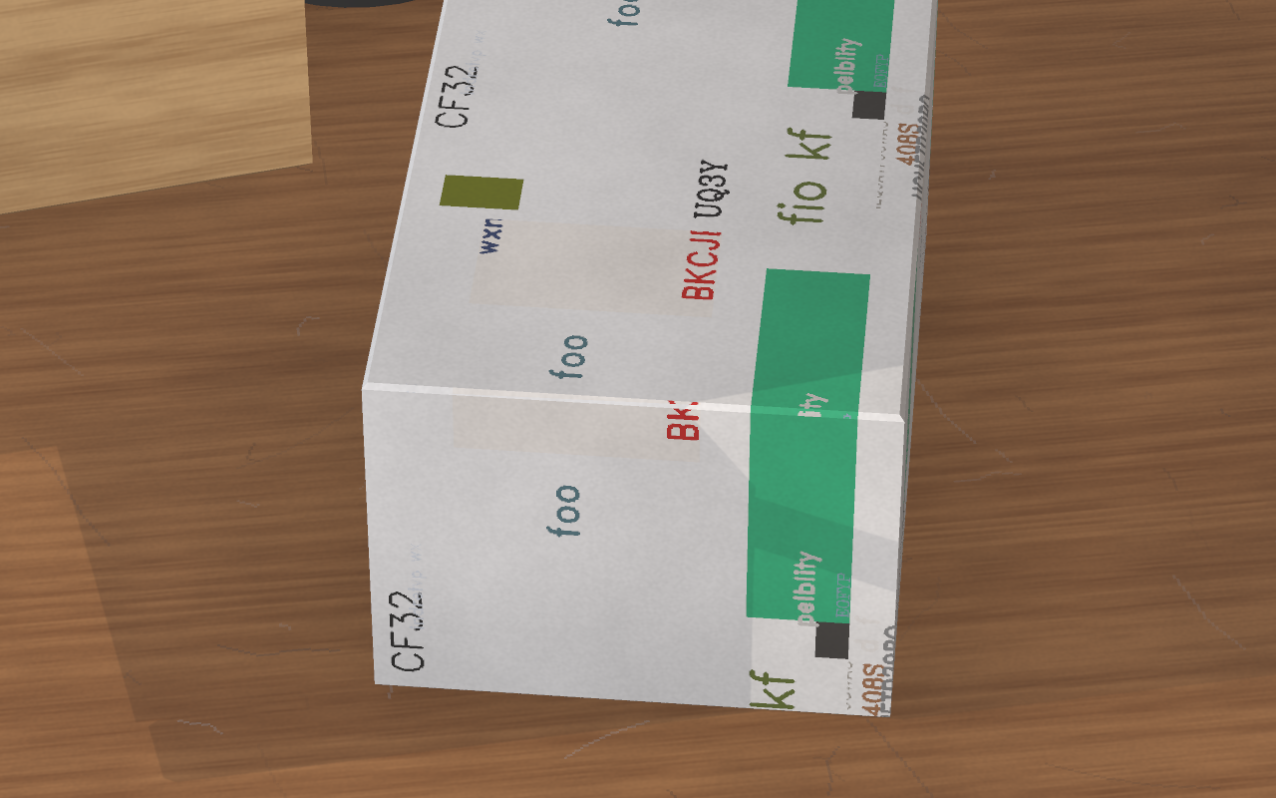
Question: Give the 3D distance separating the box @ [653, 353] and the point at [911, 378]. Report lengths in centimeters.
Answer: 5.8 centimeters

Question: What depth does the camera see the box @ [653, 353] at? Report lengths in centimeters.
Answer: 74.0 centimeters

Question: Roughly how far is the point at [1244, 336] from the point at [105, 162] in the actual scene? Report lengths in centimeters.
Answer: 22.8 centimeters

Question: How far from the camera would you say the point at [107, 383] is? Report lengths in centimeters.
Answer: 83.2 centimeters

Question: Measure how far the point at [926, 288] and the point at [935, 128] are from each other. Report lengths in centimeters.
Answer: 4.7 centimeters

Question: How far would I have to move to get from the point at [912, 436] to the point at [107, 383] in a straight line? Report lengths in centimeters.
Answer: 13.8 centimeters

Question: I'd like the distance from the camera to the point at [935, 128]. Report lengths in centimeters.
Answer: 88.9 centimeters

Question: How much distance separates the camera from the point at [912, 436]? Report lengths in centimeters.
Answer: 82.2 centimeters

